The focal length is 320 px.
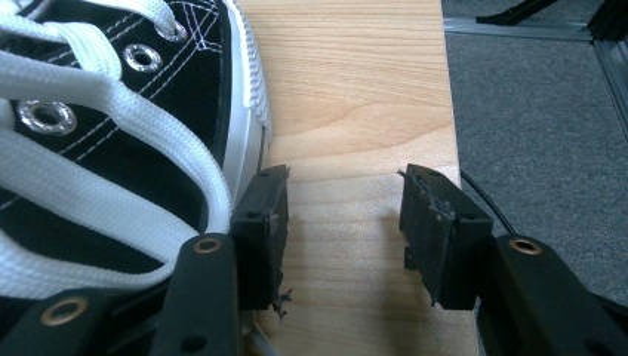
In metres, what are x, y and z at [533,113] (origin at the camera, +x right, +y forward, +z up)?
(0.629, 0.912, 0.183)

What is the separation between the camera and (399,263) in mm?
107

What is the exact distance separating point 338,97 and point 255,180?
73mm

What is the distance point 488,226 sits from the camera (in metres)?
0.07

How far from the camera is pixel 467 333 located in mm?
95

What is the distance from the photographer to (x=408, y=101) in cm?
14.2

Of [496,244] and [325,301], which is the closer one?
[496,244]

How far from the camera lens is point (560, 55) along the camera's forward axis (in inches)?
40.36

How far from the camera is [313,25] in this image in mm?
172

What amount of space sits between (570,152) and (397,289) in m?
0.99

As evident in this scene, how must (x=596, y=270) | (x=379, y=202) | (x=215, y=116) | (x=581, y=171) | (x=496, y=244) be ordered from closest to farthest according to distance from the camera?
(x=496, y=244)
(x=215, y=116)
(x=379, y=202)
(x=596, y=270)
(x=581, y=171)

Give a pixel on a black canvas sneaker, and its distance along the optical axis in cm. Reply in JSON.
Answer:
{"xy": [111, 126], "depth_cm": 7.7}

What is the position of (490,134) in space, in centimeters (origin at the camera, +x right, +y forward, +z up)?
(48.8, 88.1, 11.9)

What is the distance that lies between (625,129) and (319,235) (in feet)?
3.75

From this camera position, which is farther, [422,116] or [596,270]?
[596,270]

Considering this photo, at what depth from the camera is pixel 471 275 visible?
7.2 cm

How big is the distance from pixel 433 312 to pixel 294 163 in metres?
0.07

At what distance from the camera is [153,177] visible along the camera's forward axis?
0.267ft
